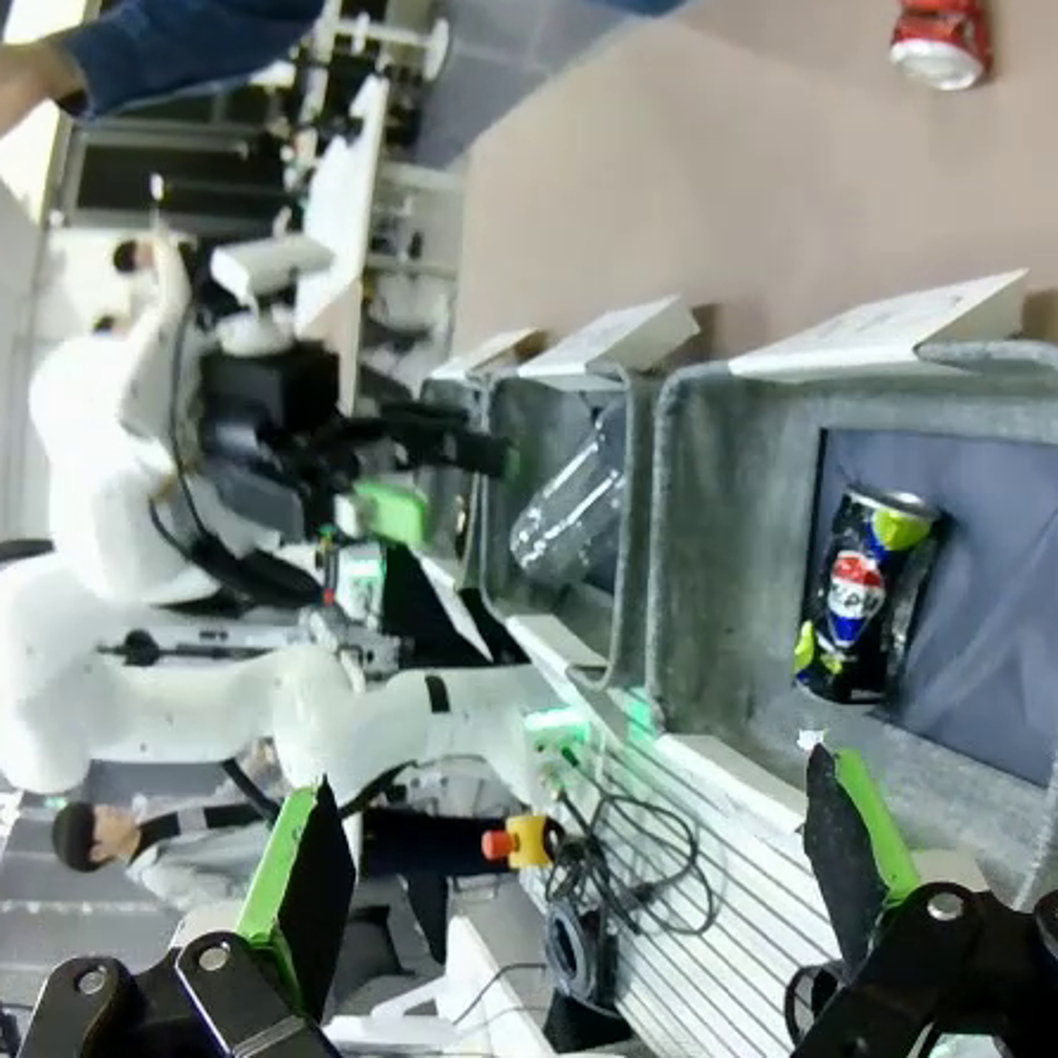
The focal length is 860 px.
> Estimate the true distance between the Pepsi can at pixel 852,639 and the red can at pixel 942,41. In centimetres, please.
31.1 cm
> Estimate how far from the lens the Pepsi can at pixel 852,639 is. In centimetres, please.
41.2 cm
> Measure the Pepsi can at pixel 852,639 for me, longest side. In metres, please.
0.111 m
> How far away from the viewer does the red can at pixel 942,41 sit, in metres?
0.336 m
